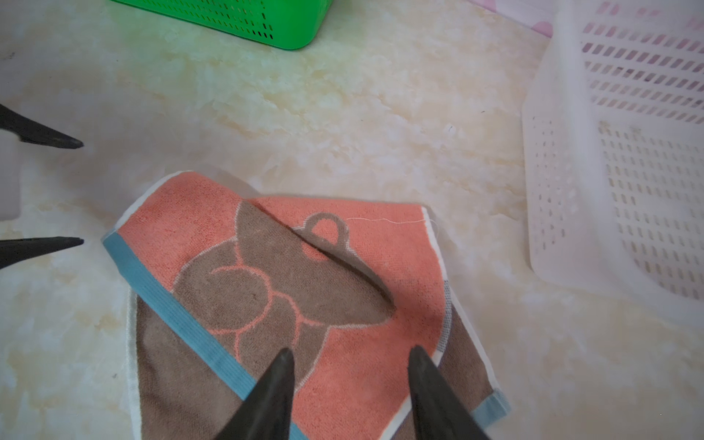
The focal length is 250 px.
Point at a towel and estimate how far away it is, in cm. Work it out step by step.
Position in the image: (321, 277)
Edge pixels: (130, 305), (460, 306)
Size in the image = √((460 − 130)² + (306 − 305)²) = 330 px
Actual size ≈ 27.3 cm
Distance from the camera = focal length × actual size ÷ size in the image = 250 × 27.3 ÷ 330 = 20.7 cm
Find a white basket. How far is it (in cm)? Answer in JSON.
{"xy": [614, 103], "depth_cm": 26.8}
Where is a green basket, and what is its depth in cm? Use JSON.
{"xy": [282, 23], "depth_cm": 27.0}
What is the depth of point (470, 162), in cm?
26.3
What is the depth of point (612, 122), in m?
0.279
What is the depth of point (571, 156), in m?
0.147
